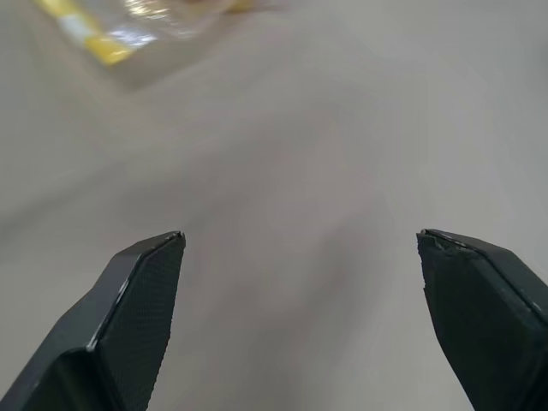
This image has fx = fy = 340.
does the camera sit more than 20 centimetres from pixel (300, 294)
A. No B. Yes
A
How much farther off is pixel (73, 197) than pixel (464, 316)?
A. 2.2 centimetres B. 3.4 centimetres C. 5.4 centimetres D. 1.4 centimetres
C
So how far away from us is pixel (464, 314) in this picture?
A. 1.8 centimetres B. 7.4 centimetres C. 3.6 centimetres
B
